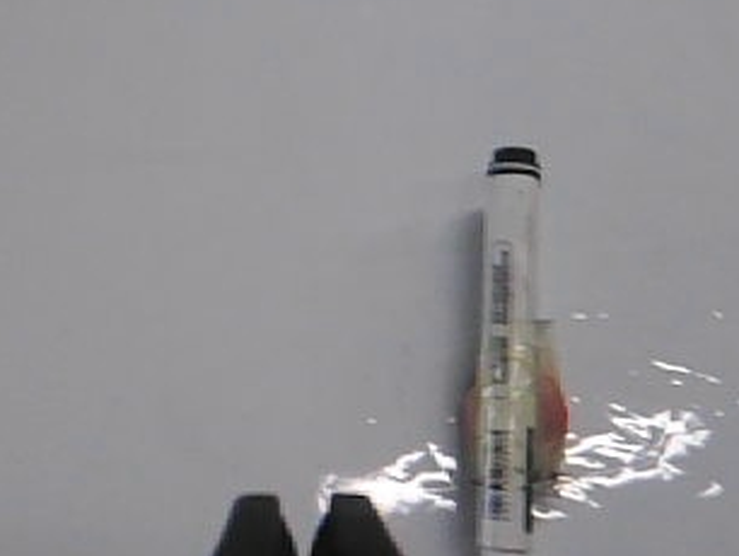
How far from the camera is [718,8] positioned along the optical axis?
1.248 feet

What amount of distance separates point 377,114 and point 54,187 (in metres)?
0.100

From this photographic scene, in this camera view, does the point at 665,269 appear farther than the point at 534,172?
Yes

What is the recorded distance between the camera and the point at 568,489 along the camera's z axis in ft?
1.144

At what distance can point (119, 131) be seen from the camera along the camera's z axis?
351 millimetres

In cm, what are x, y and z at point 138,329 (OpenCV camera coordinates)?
(-6.7, 1.5, 34.2)

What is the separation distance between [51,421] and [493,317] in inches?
5.03

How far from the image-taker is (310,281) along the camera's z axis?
0.350 meters

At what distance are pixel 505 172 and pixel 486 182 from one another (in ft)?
0.089

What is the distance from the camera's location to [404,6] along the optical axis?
1.209 ft

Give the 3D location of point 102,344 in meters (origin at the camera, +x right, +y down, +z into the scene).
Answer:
(-0.077, 0.019, 0.340)

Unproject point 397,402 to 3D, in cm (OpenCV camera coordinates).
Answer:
(0.8, 3.6, 34.7)

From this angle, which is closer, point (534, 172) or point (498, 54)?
point (534, 172)

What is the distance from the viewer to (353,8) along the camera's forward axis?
14.43 inches

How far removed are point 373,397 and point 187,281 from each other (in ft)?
0.210

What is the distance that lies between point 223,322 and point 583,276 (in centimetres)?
10.8

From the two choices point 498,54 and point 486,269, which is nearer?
point 486,269

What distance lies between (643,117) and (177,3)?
0.147 meters

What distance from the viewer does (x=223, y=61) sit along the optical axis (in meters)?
0.359

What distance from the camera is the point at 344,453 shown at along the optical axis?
1.123 ft

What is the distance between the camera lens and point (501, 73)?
369 mm
